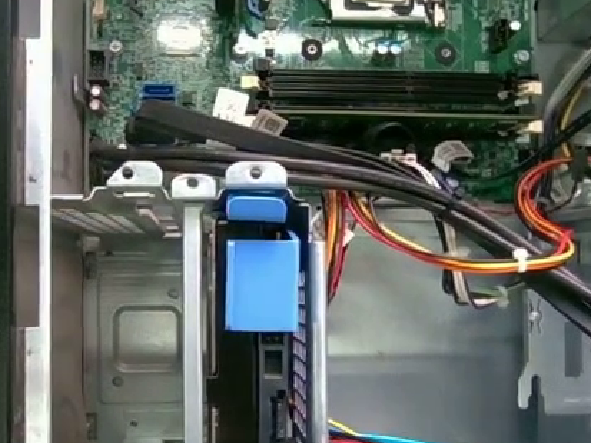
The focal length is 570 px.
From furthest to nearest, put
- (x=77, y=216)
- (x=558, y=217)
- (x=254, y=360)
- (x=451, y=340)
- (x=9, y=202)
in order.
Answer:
(x=451, y=340)
(x=558, y=217)
(x=77, y=216)
(x=254, y=360)
(x=9, y=202)

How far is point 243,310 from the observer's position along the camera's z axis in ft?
0.518

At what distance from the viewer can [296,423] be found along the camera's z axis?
171mm

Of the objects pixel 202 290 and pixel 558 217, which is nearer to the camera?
pixel 202 290

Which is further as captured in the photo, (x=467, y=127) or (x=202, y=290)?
(x=467, y=127)

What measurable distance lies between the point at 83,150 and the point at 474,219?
0.194 metres

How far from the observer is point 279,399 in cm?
16.6

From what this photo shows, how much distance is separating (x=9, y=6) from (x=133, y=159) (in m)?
0.117

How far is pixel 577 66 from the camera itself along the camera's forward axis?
332mm

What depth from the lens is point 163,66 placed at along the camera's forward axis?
0.305m

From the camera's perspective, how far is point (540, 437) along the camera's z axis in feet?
1.048

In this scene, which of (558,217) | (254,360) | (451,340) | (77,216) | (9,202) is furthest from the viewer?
(451,340)

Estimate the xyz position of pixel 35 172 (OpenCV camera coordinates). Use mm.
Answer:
(-68, -13, 144)

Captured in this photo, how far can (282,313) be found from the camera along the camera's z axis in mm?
160

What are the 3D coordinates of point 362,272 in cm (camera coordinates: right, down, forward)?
(3.8, 2.9, 32.7)

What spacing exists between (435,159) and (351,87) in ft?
0.190

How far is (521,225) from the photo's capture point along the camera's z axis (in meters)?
0.309

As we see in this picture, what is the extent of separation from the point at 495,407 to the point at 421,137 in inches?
6.36

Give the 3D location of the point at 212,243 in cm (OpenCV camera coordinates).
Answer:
(-2.5, 0.7, 16.8)

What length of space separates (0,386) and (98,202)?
6.1 centimetres

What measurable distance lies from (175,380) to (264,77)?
0.555 feet

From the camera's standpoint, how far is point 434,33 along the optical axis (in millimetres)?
330

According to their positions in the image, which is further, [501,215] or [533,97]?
[533,97]
